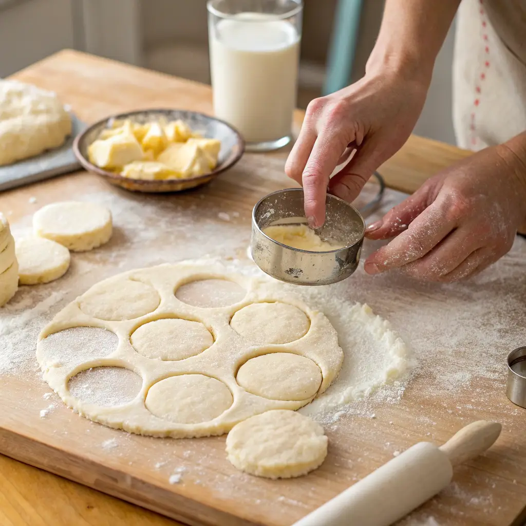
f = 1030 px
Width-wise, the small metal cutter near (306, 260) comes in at 3.2 in.
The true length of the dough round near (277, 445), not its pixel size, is 2.5 in.
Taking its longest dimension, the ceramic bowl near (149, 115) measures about 6.0 in.
